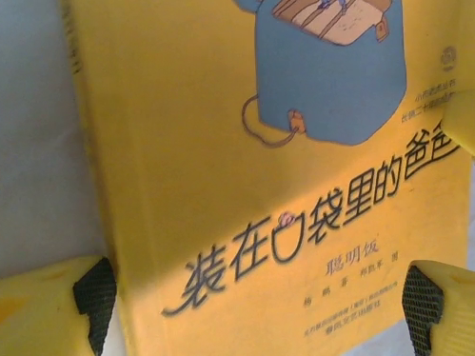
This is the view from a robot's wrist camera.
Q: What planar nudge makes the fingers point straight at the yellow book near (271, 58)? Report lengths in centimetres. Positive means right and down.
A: [0.3, -4.7]
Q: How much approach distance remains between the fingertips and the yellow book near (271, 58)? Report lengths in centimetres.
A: 3.1
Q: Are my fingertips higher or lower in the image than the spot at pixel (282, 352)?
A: higher
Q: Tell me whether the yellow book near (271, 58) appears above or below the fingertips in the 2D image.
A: above
